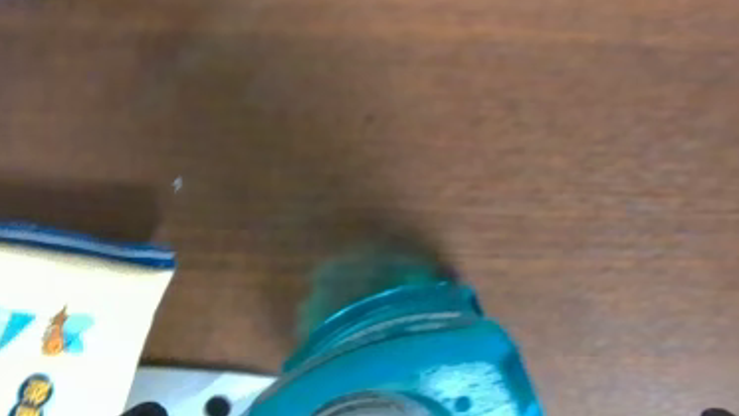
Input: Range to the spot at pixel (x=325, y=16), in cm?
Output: around 26.7 centimetres
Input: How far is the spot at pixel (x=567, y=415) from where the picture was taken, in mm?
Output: around 256 millimetres
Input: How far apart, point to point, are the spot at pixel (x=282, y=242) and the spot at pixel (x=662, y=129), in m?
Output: around 0.164 metres
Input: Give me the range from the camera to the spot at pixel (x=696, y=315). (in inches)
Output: around 10.0 inches
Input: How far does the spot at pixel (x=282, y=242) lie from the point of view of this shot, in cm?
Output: around 26.5 centimetres
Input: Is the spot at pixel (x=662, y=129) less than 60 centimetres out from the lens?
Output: yep
